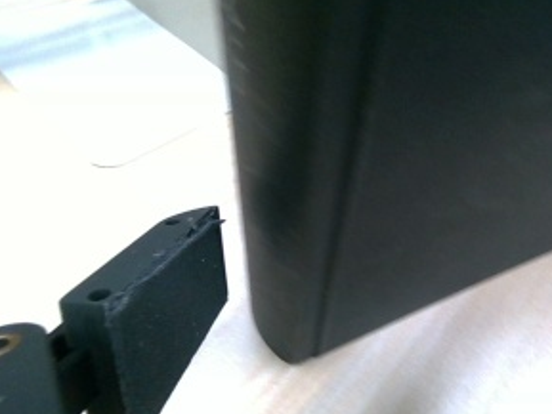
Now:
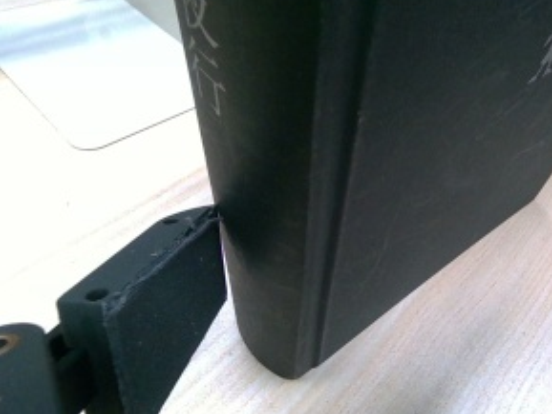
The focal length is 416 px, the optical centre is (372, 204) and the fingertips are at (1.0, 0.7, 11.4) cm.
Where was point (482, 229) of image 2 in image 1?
[514, 258]
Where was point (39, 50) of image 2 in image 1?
[45, 59]
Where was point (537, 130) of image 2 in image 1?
out of view
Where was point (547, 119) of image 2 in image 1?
out of view
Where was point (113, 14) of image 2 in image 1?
[119, 18]
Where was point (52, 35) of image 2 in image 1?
[58, 42]
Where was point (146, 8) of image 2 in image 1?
[154, 11]
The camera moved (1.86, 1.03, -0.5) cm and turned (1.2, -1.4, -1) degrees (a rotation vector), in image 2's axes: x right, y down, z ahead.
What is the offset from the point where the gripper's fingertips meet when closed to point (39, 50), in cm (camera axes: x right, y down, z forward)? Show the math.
Same point in image 1: (45, 59)
Lens distortion: small
Without the rotation = (45, 59) rotated by (-1.2, 1.4, 1) degrees = (66, 66)
Shift in x = 66 - 39 = 27 px
Pixels from centre = 66 - 372 = -306 px
Depth = (focal length * move right - pixels from centre * move ahead) / shift = (416 * 1.86 - (-306) * (-0.5)) / 27 = (773.76 - 153) / 27 = 620.76 / 27 = 23.0 cm
Right of the camera ~ -18.6 cm
Down from the camera ~ -8.6 cm
Offset = (right, down, depth) - fingertips = (-18.6, -8.6, 23.0) - (1.0, 0.7, 11.4) = (-19.6, -9.3, 11.6) cm
Between the fingers? no
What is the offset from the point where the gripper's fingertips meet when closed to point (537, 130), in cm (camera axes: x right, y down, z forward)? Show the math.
Same point in image 1: out of view, so can't triangulate
Depth by eye ~ 13.0 cm
Right of the camera = (x - centre x) * depth / focal length = (537 - 372) * 13.0 / 416 = 5.2 cm
Down from the camera = (y - centre y) * depth / focal length = (130 - 204) * 13.0 / 416 = -2.3 cm
Offset = (right, down, depth) - fingertips = (5.2, -2.3, 13.0) - (1.0, 0.7, 11.4) = (4.2, -3.0, 1.6) cm
Between the fingers? no
